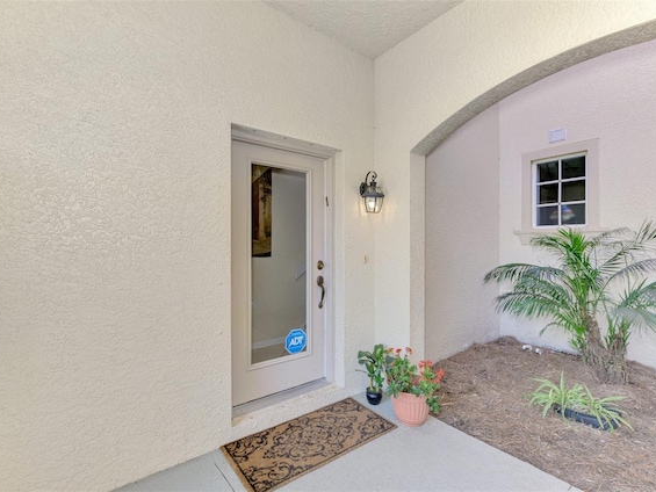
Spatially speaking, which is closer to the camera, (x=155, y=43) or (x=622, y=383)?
(x=155, y=43)

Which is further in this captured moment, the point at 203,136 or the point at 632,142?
the point at 632,142

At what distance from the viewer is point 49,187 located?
5.78ft

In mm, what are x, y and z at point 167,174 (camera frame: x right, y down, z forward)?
(-1048, -468, 2088)

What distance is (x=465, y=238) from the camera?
3.96 meters

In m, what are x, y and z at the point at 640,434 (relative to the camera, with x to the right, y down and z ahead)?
(2.33, 1.41, 2.28)

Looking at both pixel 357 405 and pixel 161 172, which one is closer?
pixel 161 172

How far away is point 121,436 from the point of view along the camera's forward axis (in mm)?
1948

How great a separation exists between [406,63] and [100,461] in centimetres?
377

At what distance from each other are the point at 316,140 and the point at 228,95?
786 mm

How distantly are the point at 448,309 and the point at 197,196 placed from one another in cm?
305

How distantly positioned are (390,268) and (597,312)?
8.50ft

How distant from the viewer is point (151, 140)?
6.68 ft

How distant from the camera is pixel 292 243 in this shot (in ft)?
9.33

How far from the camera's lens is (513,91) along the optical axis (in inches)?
93.7

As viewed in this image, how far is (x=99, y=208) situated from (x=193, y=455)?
1732mm

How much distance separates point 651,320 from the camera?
2408mm

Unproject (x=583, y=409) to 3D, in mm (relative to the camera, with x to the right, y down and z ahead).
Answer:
(2120, 1352, 2548)

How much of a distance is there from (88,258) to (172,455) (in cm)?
138

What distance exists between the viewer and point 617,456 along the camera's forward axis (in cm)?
207

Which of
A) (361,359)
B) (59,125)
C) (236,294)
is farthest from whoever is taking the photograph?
(361,359)

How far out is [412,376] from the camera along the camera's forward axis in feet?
8.58

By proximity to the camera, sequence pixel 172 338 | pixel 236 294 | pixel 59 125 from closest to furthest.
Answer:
pixel 59 125
pixel 172 338
pixel 236 294
